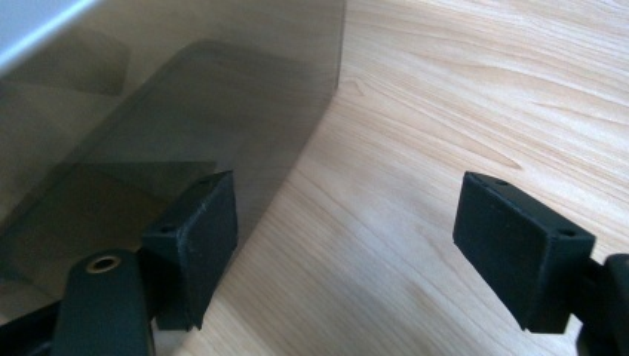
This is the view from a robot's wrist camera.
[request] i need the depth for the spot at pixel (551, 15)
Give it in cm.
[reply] About 22 cm.
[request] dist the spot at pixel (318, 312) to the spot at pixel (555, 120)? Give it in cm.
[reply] 16 cm or so.
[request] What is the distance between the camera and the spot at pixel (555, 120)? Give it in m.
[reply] The depth is 0.17 m.
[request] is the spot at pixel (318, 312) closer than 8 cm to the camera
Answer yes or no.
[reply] no
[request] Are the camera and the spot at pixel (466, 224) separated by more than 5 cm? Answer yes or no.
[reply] yes
